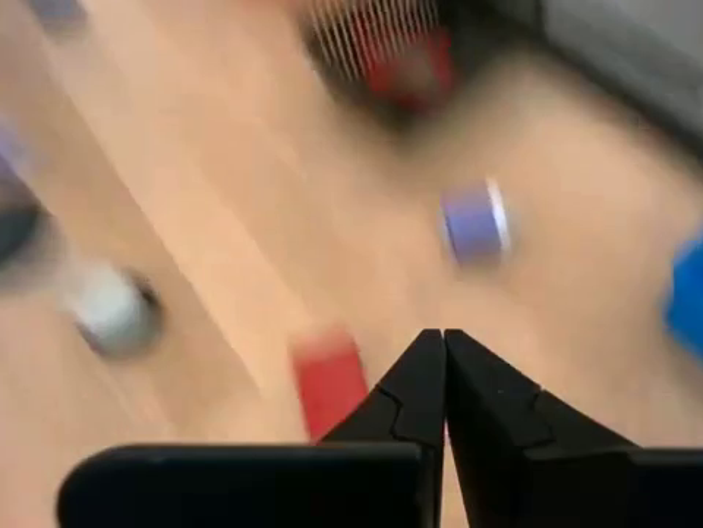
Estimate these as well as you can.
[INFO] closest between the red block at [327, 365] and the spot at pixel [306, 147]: the red block at [327, 365]
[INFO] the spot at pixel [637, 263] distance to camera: 26cm
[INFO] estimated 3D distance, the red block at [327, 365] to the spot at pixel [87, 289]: 14cm
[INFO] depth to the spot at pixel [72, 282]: 31cm
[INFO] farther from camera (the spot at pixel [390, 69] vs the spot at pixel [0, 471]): the spot at pixel [390, 69]
